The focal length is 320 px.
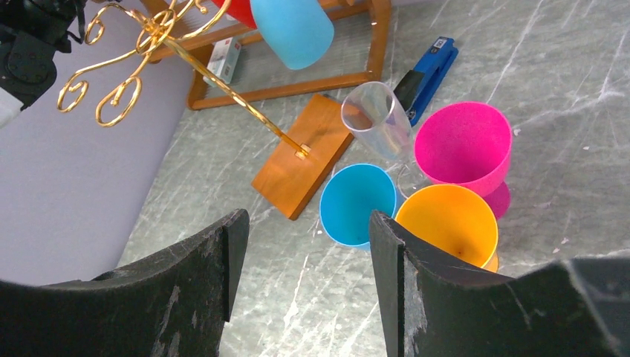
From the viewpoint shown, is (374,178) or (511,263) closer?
(374,178)

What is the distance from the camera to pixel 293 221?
55.0 cm

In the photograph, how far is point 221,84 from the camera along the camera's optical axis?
403 mm

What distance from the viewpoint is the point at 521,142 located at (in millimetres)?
418

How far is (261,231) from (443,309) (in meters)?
0.535

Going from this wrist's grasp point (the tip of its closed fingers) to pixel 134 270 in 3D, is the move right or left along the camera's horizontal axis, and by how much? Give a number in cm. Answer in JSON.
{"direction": "left", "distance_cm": 4.1}

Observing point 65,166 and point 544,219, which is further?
point 65,166

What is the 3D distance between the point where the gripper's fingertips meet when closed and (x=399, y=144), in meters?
0.207

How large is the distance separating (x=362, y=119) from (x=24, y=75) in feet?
1.292

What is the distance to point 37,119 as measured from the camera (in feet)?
2.013

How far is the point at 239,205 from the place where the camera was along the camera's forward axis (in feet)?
2.054

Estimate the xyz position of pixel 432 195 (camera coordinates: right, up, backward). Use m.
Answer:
(0.103, -0.017, -0.296)

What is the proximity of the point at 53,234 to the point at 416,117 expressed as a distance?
74.8 centimetres

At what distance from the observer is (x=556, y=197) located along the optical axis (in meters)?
0.378

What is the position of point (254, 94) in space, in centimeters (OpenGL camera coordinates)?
(-14.5, 18.0, -70.2)

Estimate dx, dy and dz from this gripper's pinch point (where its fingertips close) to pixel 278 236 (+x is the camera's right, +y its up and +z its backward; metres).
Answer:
(-0.066, -0.083, -0.405)

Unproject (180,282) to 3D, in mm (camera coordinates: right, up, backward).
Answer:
(-35, -26, -79)

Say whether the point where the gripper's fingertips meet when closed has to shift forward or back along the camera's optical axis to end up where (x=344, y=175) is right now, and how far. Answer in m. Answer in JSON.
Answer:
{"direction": "forward", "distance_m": 0.196}

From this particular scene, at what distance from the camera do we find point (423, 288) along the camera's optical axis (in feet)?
0.238

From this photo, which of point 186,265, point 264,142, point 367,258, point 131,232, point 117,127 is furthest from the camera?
point 131,232

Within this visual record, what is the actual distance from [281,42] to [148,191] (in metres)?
0.611

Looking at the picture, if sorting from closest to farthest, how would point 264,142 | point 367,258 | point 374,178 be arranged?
point 374,178
point 367,258
point 264,142

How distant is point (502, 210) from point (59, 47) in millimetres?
598

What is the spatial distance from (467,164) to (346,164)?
21.4 cm

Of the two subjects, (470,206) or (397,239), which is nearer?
(397,239)

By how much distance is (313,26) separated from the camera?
377 millimetres

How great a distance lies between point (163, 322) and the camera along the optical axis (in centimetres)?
7.1
